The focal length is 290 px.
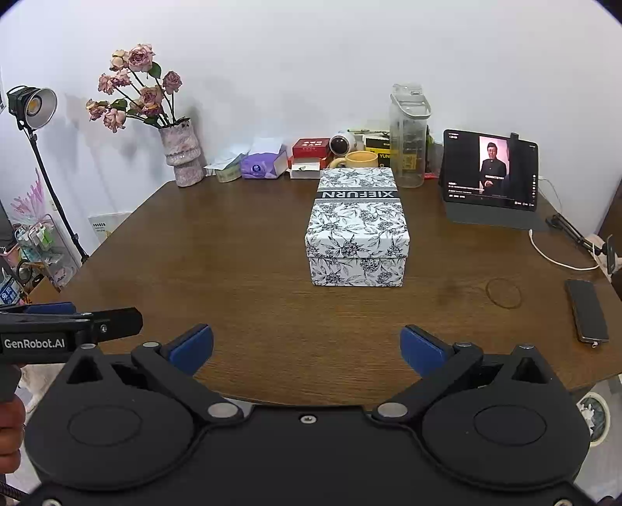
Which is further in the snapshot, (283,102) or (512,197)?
(283,102)

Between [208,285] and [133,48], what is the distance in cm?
62.3

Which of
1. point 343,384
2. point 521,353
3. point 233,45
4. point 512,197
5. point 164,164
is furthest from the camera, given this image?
point 164,164

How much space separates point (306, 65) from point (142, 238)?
0.69m

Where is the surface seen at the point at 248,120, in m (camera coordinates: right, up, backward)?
(-0.194, 0.446, -0.870)

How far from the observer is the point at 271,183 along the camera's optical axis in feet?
2.82

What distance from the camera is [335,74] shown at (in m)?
0.73

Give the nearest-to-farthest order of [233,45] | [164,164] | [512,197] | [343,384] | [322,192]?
[343,384] → [322,192] → [512,197] → [233,45] → [164,164]

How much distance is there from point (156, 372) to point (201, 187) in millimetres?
942

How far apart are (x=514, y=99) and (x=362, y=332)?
2.817ft

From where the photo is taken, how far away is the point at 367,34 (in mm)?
636

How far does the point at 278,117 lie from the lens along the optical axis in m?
0.85

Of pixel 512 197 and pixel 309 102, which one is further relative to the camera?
pixel 309 102

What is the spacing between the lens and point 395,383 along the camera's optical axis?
0.34 m

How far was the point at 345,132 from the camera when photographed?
809 mm

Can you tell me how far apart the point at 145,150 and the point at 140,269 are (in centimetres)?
67.4

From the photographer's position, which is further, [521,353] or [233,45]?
[233,45]

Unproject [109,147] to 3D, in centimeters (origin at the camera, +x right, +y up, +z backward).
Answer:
(-88.6, 48.2, -100.8)

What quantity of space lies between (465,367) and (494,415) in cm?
2.5

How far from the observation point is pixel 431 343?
0.326 feet

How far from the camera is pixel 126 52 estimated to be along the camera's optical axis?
22.38 inches

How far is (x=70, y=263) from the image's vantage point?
1581 millimetres

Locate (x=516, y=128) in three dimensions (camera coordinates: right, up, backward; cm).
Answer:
(68.1, 41.1, -68.9)
